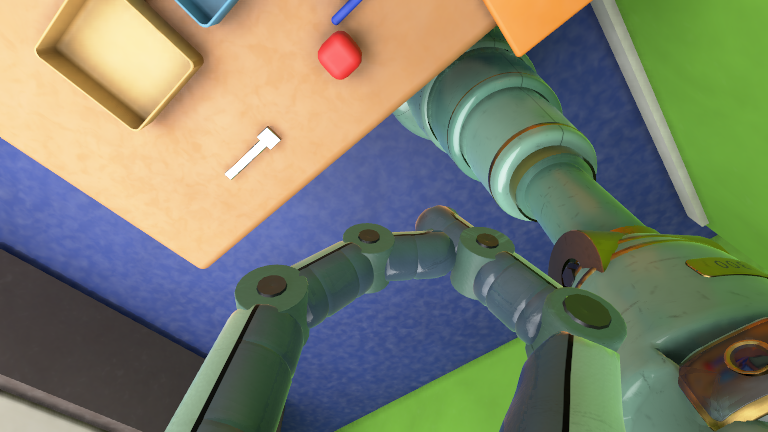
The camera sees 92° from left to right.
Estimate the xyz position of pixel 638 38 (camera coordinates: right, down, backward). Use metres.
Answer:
(0.820, -0.572, -1.200)

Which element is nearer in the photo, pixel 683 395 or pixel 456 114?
pixel 683 395

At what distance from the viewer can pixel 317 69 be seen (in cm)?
63.3

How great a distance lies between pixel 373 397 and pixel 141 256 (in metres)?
1.638

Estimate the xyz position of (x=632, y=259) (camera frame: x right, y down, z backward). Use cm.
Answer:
(22.3, 3.9, -33.3)

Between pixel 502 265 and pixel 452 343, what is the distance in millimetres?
2286

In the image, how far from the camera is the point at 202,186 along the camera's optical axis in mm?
744

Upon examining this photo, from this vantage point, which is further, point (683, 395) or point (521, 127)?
point (521, 127)

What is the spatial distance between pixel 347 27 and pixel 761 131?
1102 mm

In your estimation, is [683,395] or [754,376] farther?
[683,395]

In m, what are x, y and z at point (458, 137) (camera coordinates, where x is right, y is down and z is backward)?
(0.152, -0.160, -0.757)

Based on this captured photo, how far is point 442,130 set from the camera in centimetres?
81.4

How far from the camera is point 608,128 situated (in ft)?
4.941

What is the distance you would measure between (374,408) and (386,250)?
2.791m

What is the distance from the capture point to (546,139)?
55.4 cm

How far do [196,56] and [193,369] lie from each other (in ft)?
6.377

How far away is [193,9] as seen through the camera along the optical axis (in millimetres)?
552

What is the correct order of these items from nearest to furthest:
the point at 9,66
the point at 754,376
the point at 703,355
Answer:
the point at 754,376, the point at 703,355, the point at 9,66

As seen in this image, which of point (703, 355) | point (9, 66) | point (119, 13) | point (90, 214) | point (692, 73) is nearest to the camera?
point (703, 355)

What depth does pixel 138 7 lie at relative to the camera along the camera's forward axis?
53.9 cm

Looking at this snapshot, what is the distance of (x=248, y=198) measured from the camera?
76.3 cm

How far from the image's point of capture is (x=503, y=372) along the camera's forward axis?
210.8 cm

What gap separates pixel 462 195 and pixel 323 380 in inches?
59.53
